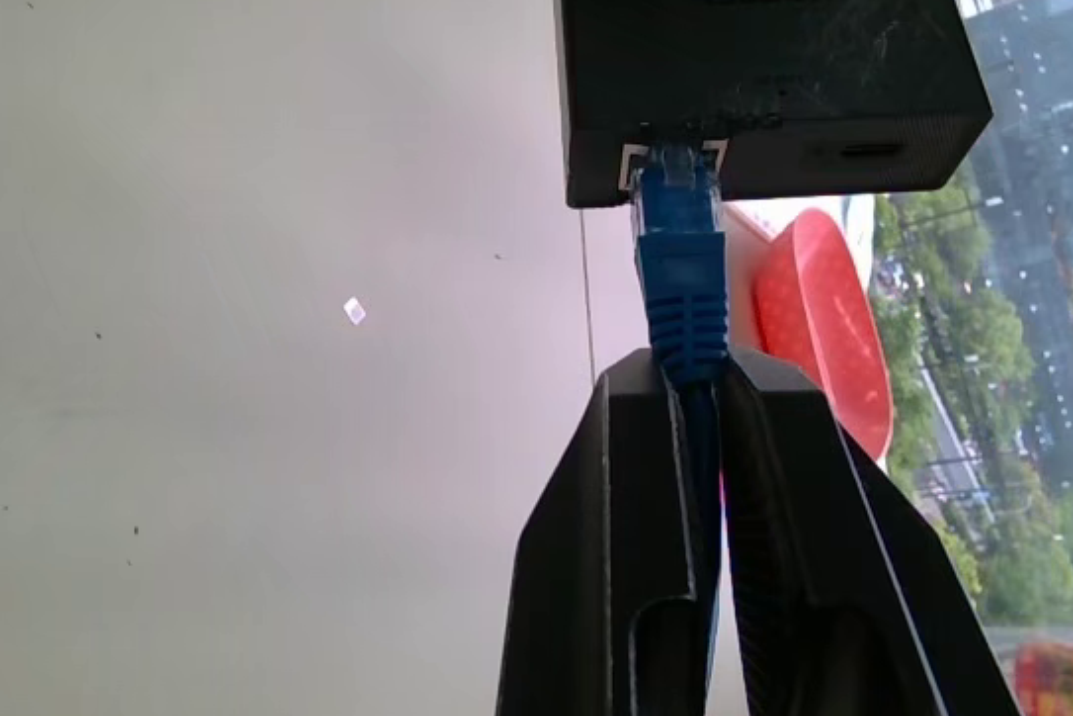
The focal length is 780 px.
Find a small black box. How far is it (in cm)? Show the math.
Location: (777, 24)
Opposite edges: (559, 52), (963, 31)
Size in pixels = sqrt((963 - 559)^2 + (52 - 31)^2) = 405 px
Physical size ≈ 5.5 cm
Distance = focal length * physical size / size in pixels = 780 * 5.5 / 405 = 10.6 cm
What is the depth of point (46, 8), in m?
0.159
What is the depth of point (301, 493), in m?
0.182
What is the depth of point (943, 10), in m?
0.106
